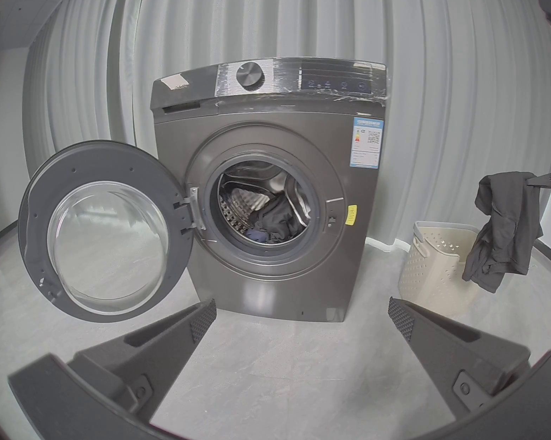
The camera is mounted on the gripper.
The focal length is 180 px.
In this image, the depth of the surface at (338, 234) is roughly 18.4 inches.
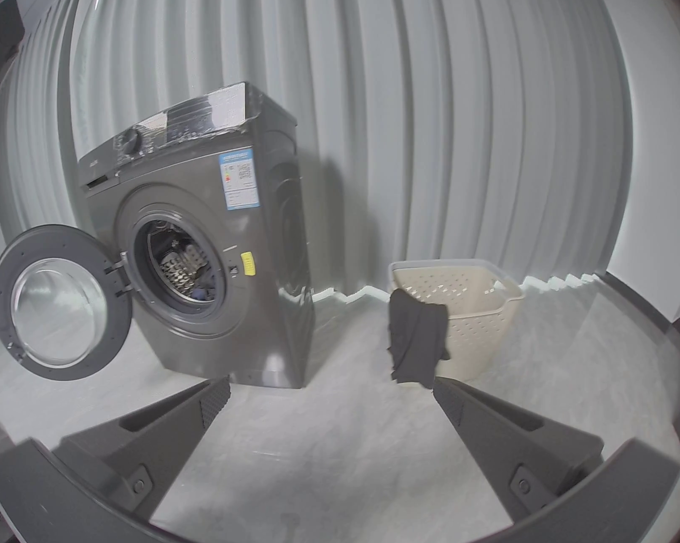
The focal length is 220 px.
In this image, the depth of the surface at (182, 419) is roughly 2.3 inches.
